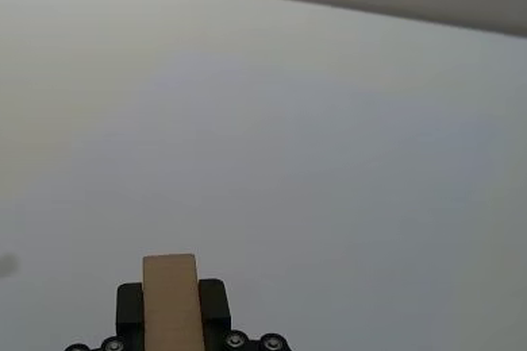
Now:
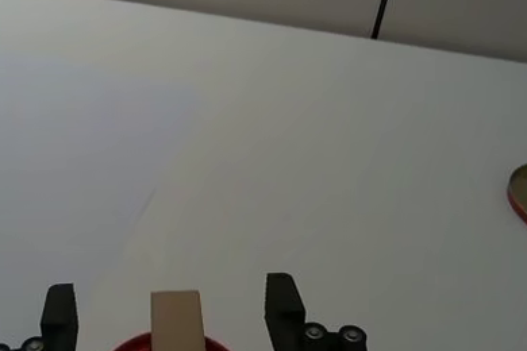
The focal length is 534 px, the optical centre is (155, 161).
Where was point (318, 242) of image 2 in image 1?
out of view
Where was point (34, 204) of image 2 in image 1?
[304, 237]
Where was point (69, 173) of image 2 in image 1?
[337, 204]
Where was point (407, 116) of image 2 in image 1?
out of view
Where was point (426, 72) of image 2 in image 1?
out of view
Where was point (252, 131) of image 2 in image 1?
out of view
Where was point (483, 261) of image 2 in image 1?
out of view
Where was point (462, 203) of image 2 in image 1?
out of view
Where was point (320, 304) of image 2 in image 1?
out of view
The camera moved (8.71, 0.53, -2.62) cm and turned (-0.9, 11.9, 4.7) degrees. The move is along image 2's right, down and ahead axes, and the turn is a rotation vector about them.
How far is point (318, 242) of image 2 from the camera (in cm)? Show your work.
Match in image 1: out of view, so can't triangulate
Estimated depth ≈ 27.5 cm
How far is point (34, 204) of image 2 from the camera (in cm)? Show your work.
Match in image 1: (304, 237)
Lens distortion: small
With the camera's turn undone = (304, 237) rotated by (0.9, -11.9, -4.7) degrees = (194, 218)
Disparity in x = 194 - 34 = 160 px
Pixels from centre = 194 - 155 = 39 px
Depth = (focal length * move right - pixels from centre * move ahead) / disparity = (534 * 8.71 - 39 * (-2.62)) / 160 = (4651.14 - (-102.18)) / 160 = 4753.32 / 160 = 29.7 cm
